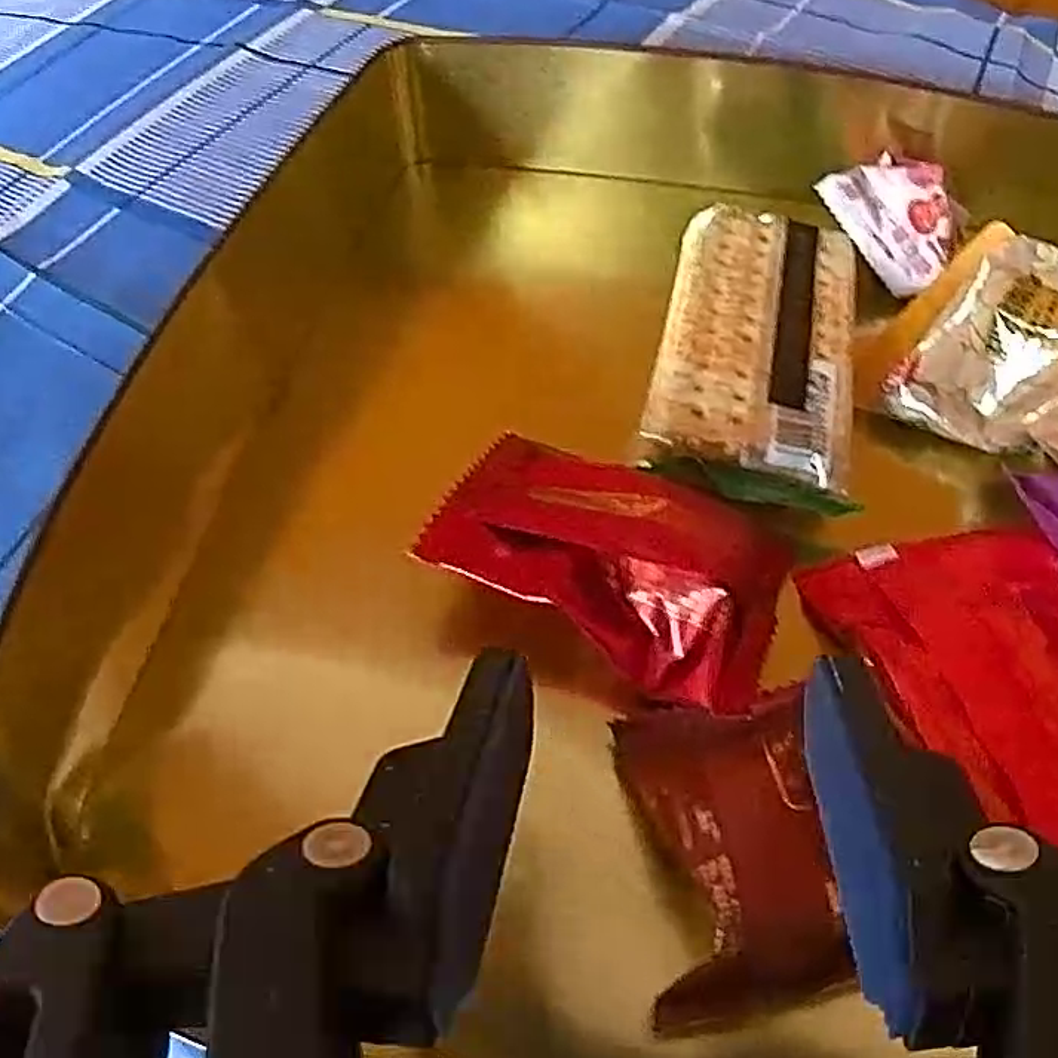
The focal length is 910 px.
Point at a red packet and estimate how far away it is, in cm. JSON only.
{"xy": [667, 577], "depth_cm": 18.4}
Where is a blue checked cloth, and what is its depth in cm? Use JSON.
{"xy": [131, 63], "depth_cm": 37.4}
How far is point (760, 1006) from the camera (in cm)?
13.3
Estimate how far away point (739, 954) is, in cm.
13.3
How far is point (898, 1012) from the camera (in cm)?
6.6
